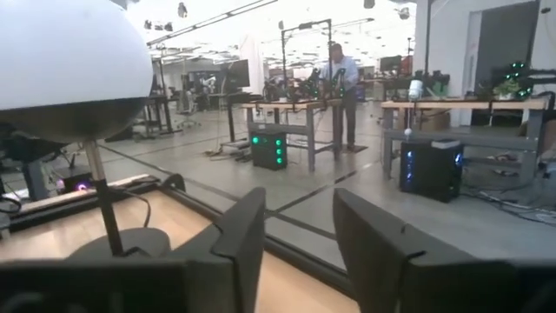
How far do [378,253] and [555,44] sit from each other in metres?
3.634

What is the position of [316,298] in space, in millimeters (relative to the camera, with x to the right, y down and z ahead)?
(50, 178, 351)

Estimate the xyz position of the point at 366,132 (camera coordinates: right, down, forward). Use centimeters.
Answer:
(151.0, -39.4, 474.1)

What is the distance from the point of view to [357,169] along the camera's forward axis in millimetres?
3406

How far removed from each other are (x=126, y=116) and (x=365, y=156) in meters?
3.823

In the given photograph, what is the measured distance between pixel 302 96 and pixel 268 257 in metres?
3.295

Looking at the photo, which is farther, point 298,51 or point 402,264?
point 298,51

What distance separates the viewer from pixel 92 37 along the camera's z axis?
12.81 inches

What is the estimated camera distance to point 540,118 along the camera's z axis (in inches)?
85.42

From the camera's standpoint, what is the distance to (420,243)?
0.063m

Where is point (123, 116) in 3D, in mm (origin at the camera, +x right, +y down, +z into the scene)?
(-200, -52, 368)

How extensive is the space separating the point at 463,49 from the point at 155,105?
489.6 centimetres

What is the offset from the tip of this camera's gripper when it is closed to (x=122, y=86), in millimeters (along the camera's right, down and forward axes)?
(-203, -105, 242)

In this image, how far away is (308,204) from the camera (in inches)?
101.12

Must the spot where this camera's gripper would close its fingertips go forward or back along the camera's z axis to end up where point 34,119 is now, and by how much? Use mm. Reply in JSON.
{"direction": "forward", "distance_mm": 197}

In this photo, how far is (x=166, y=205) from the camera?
66.4 centimetres

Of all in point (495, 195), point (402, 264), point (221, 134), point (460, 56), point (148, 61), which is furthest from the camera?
point (221, 134)

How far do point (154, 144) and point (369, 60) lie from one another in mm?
3965

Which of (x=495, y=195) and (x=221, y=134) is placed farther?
(x=221, y=134)

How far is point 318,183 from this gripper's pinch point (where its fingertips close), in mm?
2979

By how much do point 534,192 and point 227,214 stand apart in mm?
3180

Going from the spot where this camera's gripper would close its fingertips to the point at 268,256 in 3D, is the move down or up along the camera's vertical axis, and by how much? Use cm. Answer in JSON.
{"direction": "down", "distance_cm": 14.0}

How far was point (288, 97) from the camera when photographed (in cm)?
355.4

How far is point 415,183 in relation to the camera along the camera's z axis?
8.634 feet

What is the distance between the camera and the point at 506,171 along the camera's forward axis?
8.813 ft

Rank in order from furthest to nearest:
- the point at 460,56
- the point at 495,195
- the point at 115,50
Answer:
1. the point at 460,56
2. the point at 495,195
3. the point at 115,50
